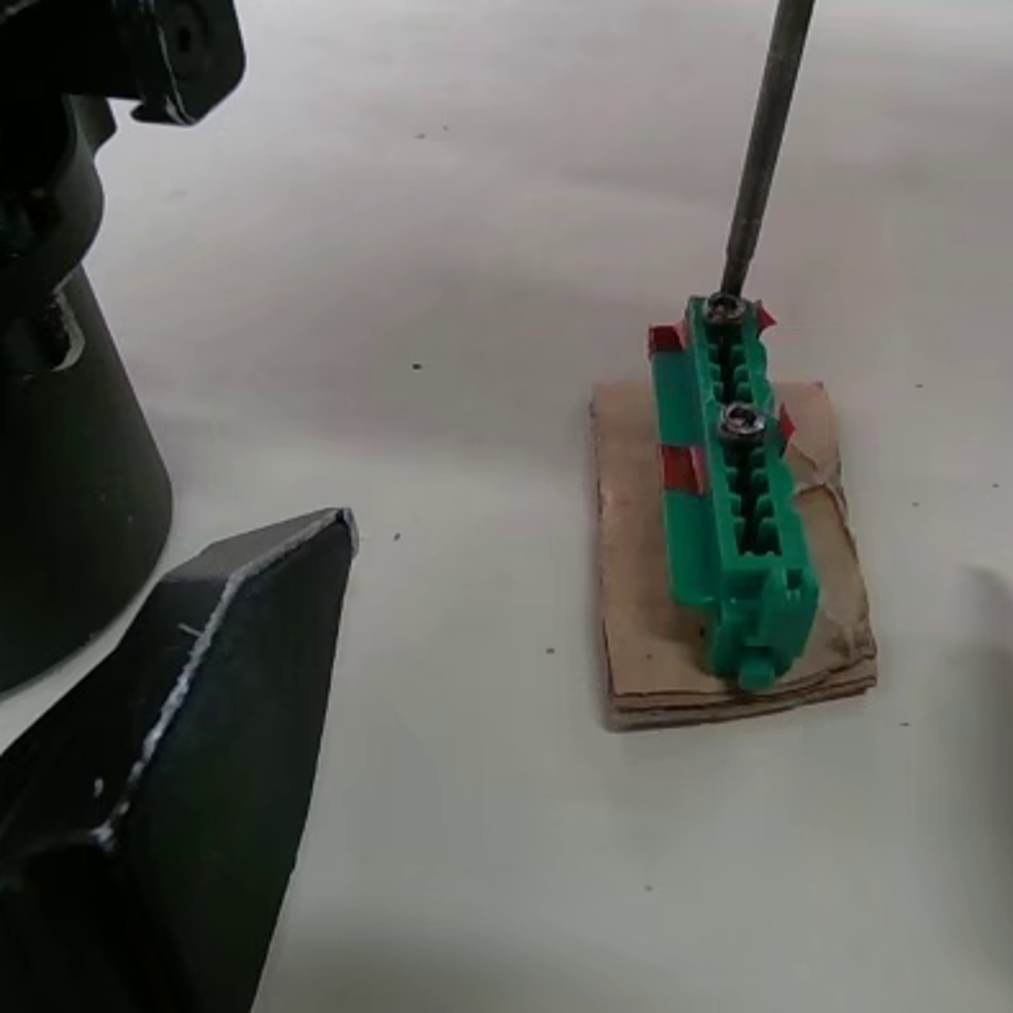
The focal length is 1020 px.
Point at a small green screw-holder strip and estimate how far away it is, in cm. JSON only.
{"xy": [739, 560], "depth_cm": 9.4}
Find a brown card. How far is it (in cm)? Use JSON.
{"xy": [660, 686], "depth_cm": 9.8}
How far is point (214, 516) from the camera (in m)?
0.12
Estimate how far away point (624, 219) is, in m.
0.16
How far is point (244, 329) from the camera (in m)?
0.14
